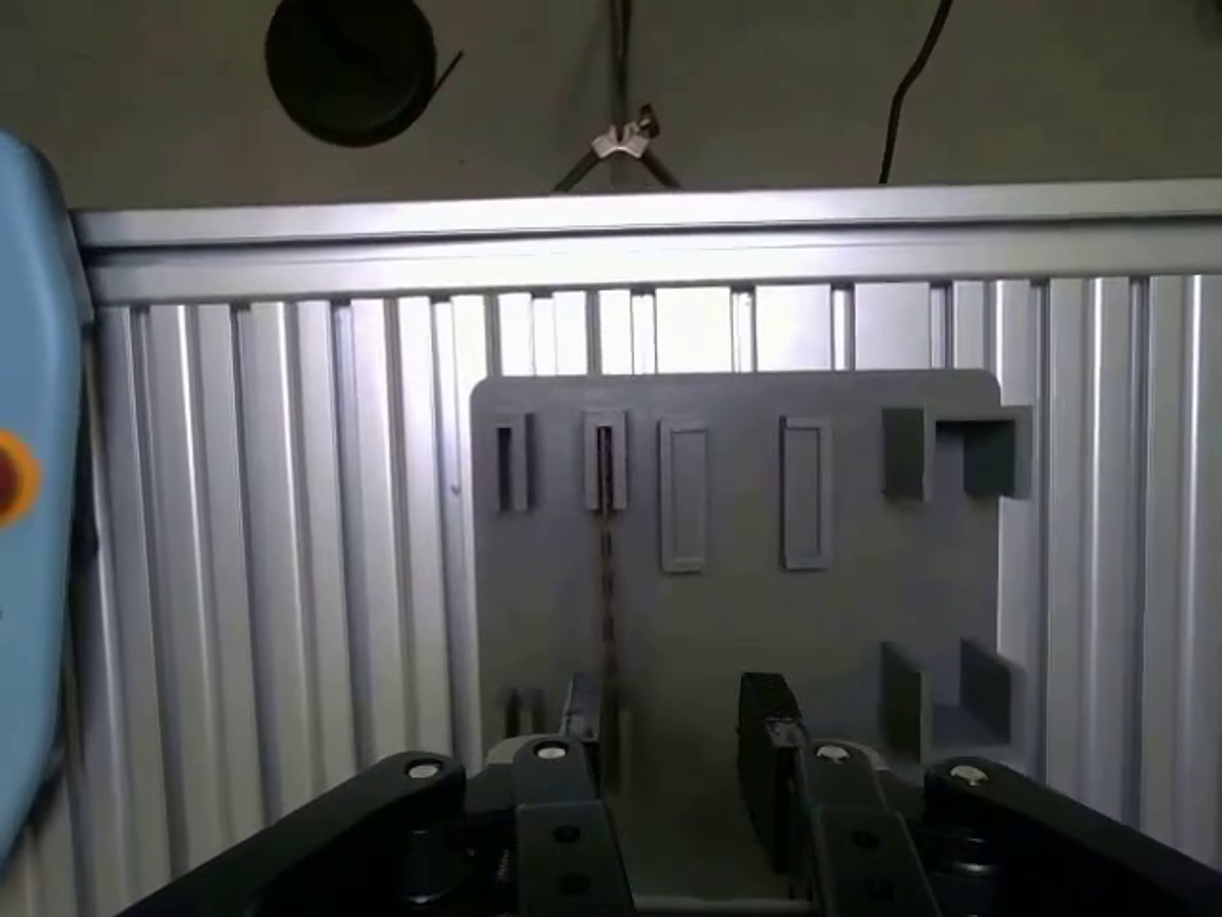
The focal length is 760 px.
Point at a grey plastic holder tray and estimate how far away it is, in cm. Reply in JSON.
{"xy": [804, 526], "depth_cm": 28.8}
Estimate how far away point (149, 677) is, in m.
0.30
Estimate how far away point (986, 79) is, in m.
1.05
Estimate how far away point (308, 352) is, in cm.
29.6
